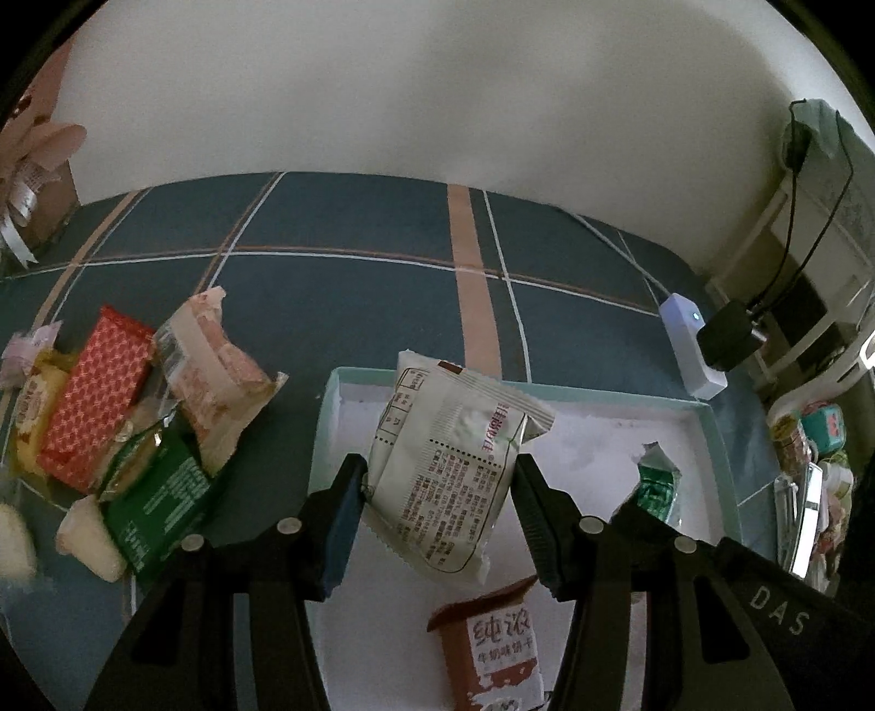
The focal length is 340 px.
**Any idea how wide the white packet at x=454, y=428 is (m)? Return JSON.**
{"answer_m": 0.049}

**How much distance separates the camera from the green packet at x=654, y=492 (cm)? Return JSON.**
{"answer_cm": 12.8}

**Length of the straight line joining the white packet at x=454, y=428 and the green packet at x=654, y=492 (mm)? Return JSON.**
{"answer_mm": 106}

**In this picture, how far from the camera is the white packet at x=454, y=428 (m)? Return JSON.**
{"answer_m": 0.113}

